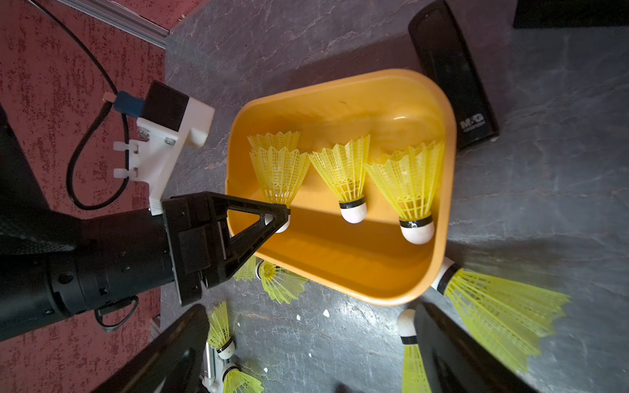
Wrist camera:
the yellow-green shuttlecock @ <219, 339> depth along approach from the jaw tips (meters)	0.165
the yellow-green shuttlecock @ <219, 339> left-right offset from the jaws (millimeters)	left: 154
